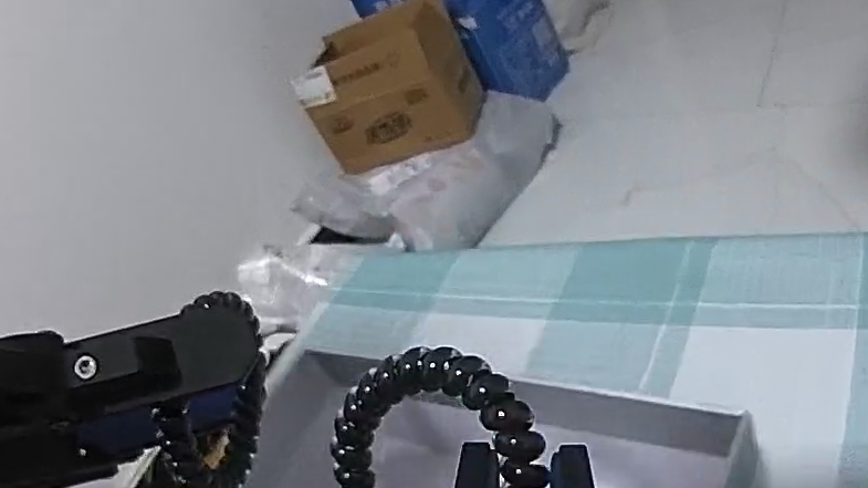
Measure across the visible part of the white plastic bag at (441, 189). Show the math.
Actual size: about 41.3 cm
Opposite edges: (349, 235), (554, 133)
Apparent size = sqrt((554 - 349)^2 + (235 - 133)^2) = 229 px
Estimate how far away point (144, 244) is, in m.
0.958
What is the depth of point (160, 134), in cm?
96.6
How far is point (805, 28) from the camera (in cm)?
124.7
